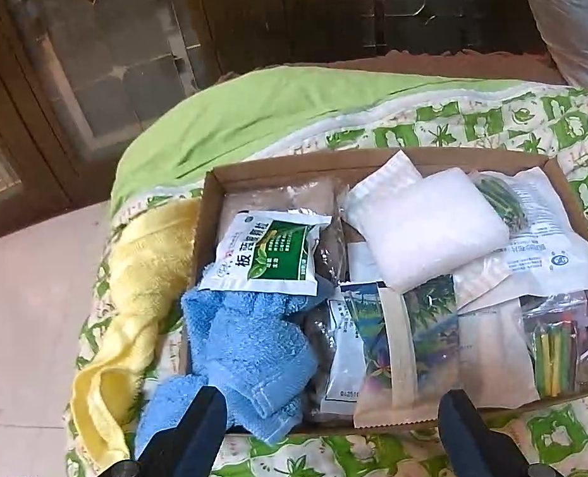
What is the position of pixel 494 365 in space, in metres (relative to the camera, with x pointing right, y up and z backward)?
(0.115, -0.070, -0.193)

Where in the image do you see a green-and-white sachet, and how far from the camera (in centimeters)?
[272,259], 22.3 centimeters

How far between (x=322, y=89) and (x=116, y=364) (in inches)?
13.36

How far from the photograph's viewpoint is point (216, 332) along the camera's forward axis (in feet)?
0.680

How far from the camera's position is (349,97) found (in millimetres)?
402

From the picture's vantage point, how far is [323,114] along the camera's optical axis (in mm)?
391

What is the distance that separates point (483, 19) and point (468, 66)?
36.8cm

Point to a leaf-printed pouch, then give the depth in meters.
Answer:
[402, 349], 0.201 meters

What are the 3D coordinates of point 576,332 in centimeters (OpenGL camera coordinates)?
(16.8, -5.0, -18.2)

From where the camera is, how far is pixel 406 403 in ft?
0.622

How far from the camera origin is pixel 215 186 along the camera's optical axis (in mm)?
309

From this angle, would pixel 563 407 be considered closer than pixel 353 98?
Yes

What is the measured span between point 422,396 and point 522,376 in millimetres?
62

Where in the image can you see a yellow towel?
(133, 300)

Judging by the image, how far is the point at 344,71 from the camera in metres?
0.427

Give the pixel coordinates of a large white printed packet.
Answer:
[544,242]

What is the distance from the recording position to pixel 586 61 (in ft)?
1.165

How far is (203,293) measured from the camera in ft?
0.721

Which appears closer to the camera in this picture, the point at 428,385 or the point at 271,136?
the point at 428,385

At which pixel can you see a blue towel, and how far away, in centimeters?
[245,356], 19.1 centimeters

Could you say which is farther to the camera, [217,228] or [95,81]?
[95,81]

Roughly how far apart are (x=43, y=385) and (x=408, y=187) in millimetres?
1082
